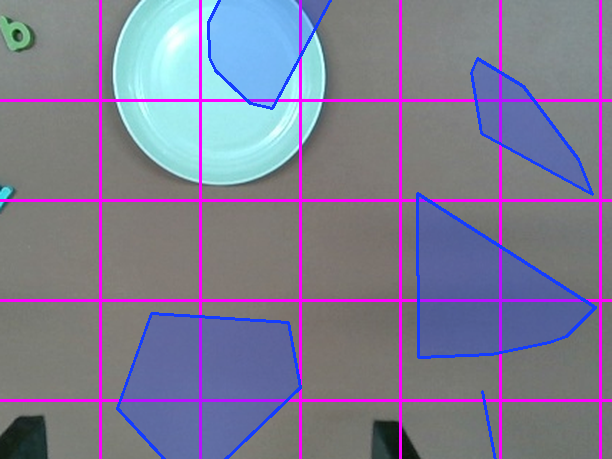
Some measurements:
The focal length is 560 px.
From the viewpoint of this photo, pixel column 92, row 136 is 21 inches away.
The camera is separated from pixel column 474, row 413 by 26 inches.
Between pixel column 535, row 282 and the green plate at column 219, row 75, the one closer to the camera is the green plate at column 219, row 75.
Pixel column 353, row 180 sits 23 inches from the camera.
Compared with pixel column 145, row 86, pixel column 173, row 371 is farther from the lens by 3 inches.
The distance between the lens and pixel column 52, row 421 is 24 inches.
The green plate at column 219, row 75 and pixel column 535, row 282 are 16 inches apart.
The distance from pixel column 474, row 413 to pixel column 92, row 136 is 21 inches.
